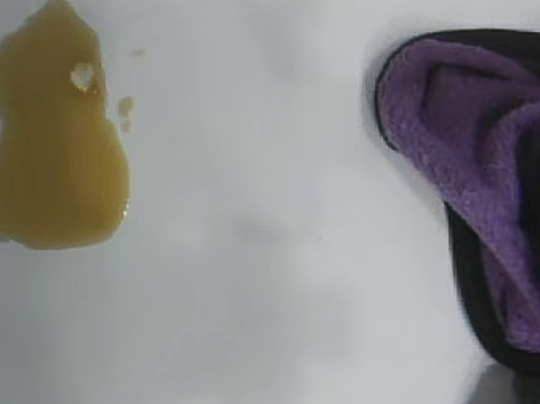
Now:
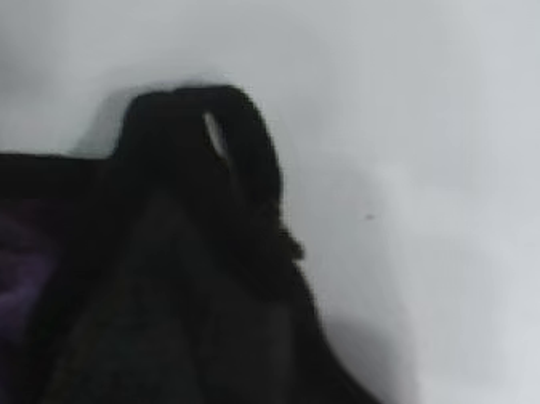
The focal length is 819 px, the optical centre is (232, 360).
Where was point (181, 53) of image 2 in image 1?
out of view
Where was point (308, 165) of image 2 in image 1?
out of view
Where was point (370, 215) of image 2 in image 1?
out of view
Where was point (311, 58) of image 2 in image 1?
out of view
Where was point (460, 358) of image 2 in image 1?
out of view
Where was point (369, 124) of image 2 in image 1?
out of view
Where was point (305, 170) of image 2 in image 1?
out of view
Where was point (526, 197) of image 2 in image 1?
out of view
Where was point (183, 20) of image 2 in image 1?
out of view
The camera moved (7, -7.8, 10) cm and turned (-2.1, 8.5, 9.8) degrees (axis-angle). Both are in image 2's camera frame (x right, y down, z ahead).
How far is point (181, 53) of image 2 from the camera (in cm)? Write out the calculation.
Same point in image 1: out of view, so can't triangulate
Depth ~ 15.0 cm
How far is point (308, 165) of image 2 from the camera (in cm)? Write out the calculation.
Same point in image 1: out of view, so can't triangulate
Depth ~ 15.0 cm
